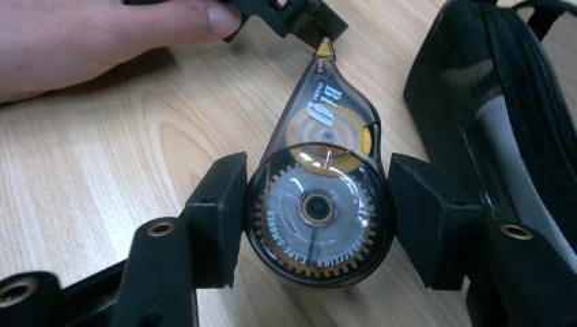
[INFO] the pale wooden table at pixel <102, 170> depth beyond the spot at pixel <500, 29> (inches): 1.7
[INFO] the spot at pixel <445, 130> depth beyond the spot at pixel <279, 190> (inches): 2.3
[INFO] the spot at pixel <302, 22> depth beyond the spot at pixel <226, 196> (inches): 2.9
[INFO] range to the spot at pixel <378, 179> (inches): 3.5
[INFO] depth of the spot at pixel <257, 210> (inches): 3.5
[INFO] the pale wooden table at pixel <102, 170> → the spot at pixel <445, 130> length (inches): 7.0
